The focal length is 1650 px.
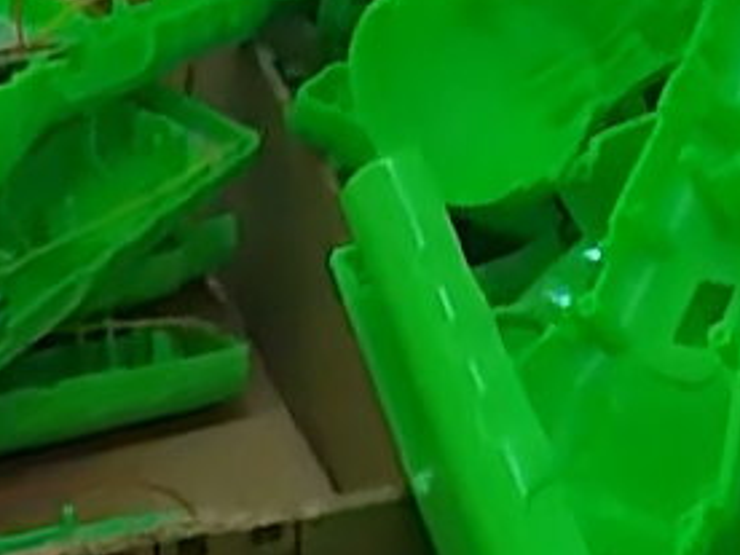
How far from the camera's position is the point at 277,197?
467 millimetres

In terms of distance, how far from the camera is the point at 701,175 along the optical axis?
0.31 m

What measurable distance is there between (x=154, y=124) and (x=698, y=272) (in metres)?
0.17

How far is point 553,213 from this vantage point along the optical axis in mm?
417

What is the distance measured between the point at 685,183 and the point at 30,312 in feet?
0.51

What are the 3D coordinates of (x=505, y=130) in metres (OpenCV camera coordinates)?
(0.031, -0.034, 0.380)

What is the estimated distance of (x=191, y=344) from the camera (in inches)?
17.07

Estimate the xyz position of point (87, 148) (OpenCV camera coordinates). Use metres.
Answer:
(-0.074, -0.034, 0.429)

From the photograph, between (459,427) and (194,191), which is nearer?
(459,427)

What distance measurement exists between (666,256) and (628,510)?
0.05 metres

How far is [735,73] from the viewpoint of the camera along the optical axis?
33.0cm

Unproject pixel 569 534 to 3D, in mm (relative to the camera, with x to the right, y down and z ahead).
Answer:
(34, 44, 288)

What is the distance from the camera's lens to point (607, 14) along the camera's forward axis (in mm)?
383

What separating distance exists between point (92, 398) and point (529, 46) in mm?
143

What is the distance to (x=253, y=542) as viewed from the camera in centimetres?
32.1

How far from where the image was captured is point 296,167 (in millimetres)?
459

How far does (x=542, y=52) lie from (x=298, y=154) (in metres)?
0.10

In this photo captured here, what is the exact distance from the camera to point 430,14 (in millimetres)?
350

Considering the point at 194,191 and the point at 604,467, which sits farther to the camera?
the point at 194,191

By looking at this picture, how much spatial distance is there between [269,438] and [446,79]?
5.25 inches
